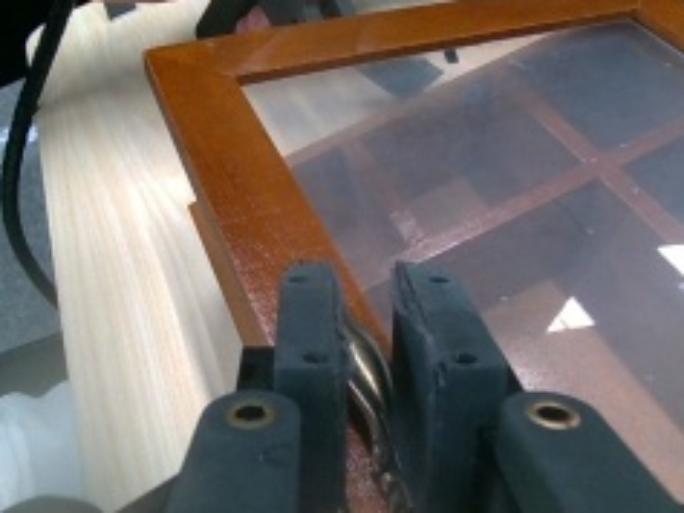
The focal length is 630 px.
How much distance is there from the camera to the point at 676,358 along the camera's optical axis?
166 mm

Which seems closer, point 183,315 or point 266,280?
point 266,280

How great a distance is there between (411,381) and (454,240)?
103mm

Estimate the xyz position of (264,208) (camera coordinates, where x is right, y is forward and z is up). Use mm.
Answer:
(-22, 172, 13)

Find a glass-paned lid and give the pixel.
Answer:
(621, 220)

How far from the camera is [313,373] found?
0.078 meters

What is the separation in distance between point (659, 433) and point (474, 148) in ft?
0.347

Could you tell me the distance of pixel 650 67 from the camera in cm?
25.0

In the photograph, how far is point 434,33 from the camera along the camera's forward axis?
249 millimetres

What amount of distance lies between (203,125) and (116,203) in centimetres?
15.1

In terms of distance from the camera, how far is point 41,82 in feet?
1.249

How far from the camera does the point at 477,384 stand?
0.255 feet

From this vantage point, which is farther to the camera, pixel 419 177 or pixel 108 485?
pixel 108 485

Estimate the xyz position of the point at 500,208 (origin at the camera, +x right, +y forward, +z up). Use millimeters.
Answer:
(48, 195, 14)

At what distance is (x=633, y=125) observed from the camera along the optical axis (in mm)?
227

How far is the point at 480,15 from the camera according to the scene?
261 mm

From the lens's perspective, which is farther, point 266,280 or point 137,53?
point 137,53

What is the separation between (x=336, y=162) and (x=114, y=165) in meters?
0.188
